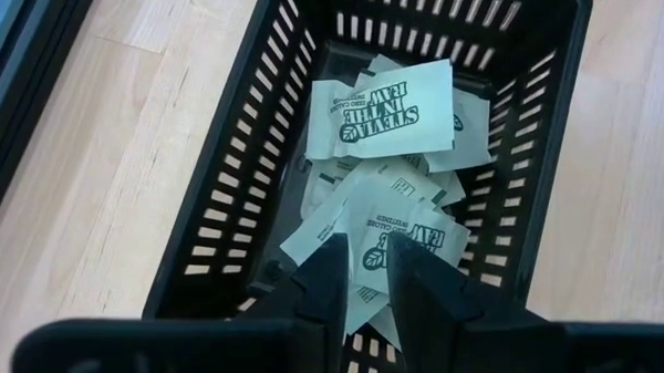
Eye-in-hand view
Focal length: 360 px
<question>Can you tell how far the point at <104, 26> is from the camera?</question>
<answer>0.199 m.</answer>
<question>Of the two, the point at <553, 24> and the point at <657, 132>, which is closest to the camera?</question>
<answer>The point at <553, 24>.</answer>
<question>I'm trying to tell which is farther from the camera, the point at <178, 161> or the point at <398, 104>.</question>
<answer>The point at <178, 161>.</answer>
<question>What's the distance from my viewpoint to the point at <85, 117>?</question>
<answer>0.191 m.</answer>
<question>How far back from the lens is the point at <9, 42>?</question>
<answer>0.180 m.</answer>
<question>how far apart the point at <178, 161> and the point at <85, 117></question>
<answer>0.059 m.</answer>
